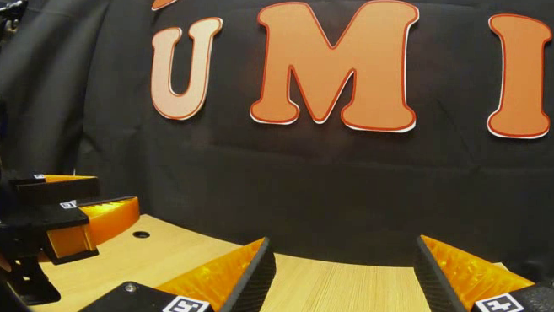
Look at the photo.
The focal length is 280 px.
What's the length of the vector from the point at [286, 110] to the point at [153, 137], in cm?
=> 47.4 cm
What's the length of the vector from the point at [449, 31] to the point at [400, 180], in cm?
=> 36.3 cm
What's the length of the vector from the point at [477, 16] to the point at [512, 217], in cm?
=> 51.0 cm
